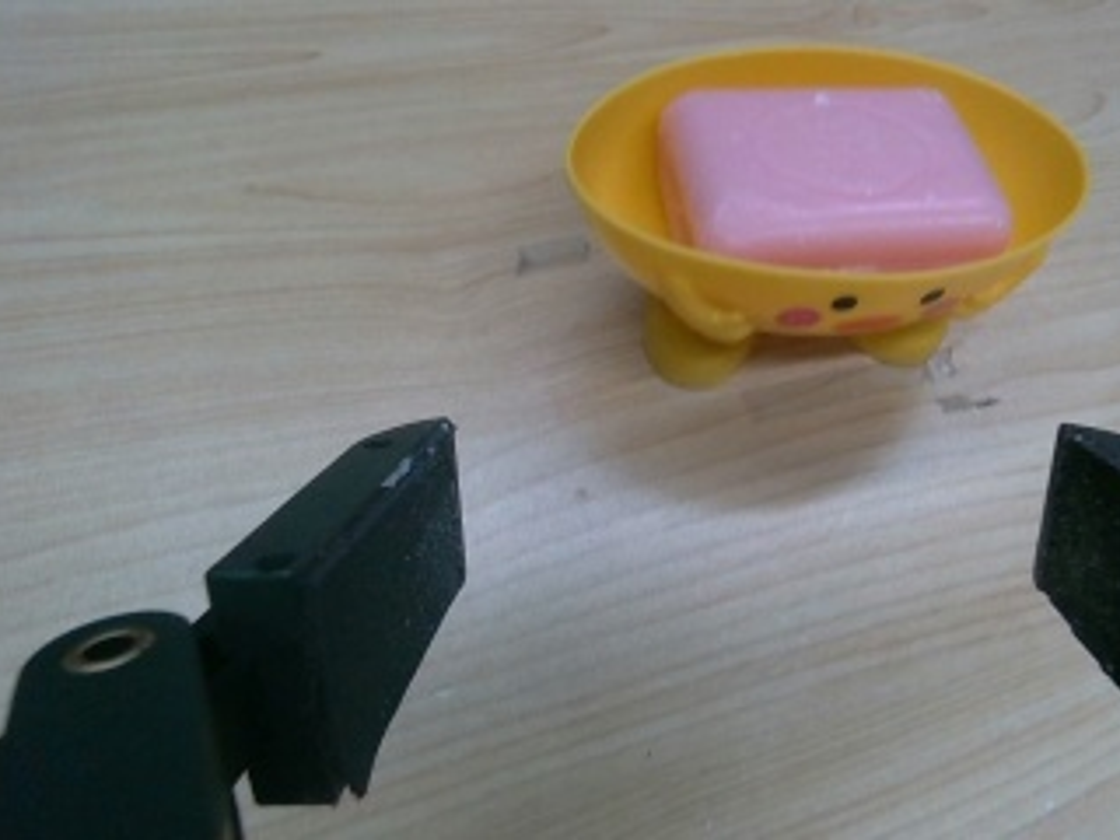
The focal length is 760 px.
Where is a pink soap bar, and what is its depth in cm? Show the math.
Position in the image: (831, 176)
Edge pixels: (663, 178), (992, 178)
Span in the image = 992 - 663 = 329 px
True span: about 7.7 cm
Depth = focal length * true span / span in the image = 760 * 7.7 / 329 = 17.8 cm
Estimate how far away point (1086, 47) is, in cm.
31.5
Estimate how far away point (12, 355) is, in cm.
18.2
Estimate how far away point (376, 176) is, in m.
0.23
